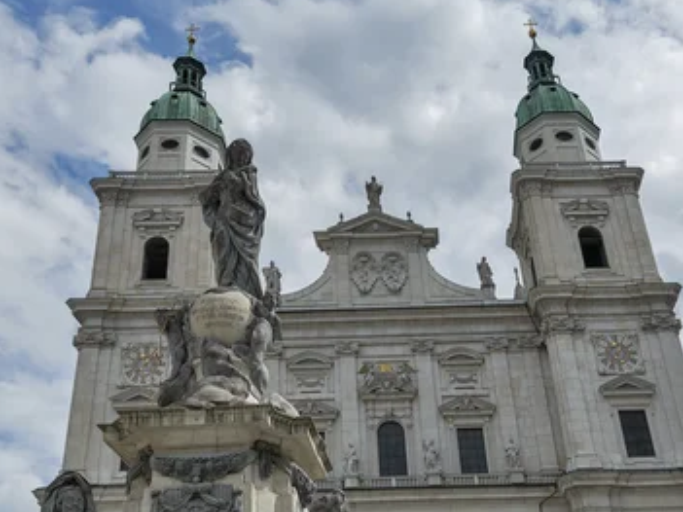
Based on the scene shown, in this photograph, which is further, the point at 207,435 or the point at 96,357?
the point at 96,357

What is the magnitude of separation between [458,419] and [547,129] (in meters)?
15.0

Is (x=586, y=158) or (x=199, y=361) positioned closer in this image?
(x=199, y=361)

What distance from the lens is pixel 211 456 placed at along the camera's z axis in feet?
22.7

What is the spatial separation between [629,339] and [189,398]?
25883 millimetres

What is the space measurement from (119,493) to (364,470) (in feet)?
26.0

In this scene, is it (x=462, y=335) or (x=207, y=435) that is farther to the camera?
(x=462, y=335)

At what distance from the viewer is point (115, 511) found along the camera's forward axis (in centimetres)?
2613

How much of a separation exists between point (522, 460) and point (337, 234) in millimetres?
11245

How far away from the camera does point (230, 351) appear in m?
7.85

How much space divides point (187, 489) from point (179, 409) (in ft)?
2.10

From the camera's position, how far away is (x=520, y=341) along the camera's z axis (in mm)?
31194

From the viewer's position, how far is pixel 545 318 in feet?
99.8

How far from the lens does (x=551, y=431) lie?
2924cm

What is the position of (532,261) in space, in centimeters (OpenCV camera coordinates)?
(783, 25, 3463)

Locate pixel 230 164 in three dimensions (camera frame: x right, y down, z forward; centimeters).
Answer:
(-123, -101, 949)

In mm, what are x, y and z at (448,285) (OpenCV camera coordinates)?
(4172, 1144, 32912)

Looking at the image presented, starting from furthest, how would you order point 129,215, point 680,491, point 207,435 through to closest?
point 129,215
point 680,491
point 207,435

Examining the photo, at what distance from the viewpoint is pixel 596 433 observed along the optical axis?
2810 cm

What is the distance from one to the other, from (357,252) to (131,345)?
9.30m

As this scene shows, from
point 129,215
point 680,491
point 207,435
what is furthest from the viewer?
point 129,215

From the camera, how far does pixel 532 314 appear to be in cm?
3158

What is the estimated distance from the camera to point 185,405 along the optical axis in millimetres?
6962
